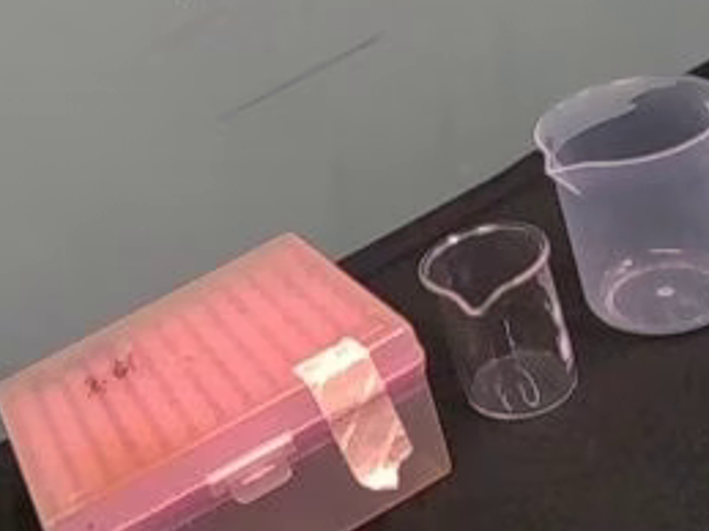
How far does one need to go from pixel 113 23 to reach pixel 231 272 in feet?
0.95

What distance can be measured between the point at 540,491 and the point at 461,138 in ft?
1.50

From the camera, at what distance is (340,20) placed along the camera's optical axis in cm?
69.0

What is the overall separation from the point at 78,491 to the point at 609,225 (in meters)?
0.18

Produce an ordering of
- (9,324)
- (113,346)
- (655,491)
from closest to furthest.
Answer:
(655,491), (113,346), (9,324)

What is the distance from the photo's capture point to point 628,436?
33.6 cm

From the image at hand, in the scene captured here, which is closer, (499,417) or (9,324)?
(499,417)

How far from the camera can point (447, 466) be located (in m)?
0.35

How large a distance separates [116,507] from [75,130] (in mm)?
374

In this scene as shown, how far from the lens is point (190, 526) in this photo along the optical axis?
12.56 inches

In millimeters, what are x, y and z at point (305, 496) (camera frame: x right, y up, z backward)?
(-16, -69, -332)

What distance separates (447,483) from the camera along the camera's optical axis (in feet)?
1.14

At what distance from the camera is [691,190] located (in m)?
0.34

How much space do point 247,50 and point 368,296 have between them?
362mm

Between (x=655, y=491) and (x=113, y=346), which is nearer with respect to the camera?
(x=655, y=491)

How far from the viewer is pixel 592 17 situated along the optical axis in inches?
30.64

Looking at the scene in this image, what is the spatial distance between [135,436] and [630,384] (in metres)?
0.15

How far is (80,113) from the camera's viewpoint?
25.08 inches

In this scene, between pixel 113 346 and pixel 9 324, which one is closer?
pixel 113 346

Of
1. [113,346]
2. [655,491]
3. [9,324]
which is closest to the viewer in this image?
[655,491]

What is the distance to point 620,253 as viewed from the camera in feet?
1.19

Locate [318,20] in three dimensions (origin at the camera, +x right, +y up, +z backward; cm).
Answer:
(-2.3, 15.4, -68.3)

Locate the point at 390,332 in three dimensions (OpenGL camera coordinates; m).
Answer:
(0.009, -0.019, -0.325)
